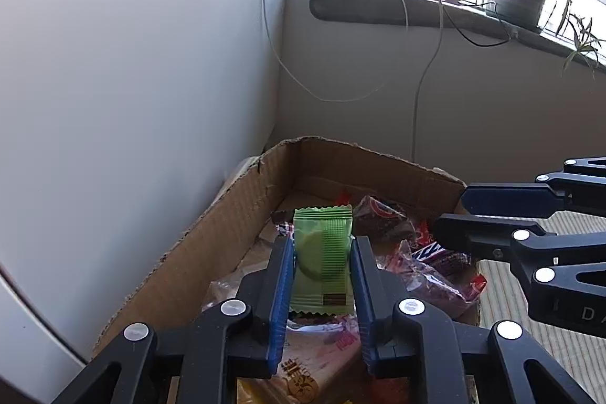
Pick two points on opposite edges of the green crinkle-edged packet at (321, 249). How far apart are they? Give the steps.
Physical span ≈ 4.4 cm
Edge pixels: (321, 207), (321, 314)
Span in pixels = 314 - 207 = 107 px
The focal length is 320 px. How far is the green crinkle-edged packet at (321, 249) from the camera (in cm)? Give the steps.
Depth = focal length × physical span / span in pixels = 320 × 4.4 / 107 = 13.2 cm
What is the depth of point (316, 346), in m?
0.15
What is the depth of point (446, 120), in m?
0.66
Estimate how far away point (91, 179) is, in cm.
14.5
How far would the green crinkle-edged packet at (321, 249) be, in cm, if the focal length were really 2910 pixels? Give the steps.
Depth = focal length × physical span / span in pixels = 2910 × 4.4 / 107 = 119.7 cm
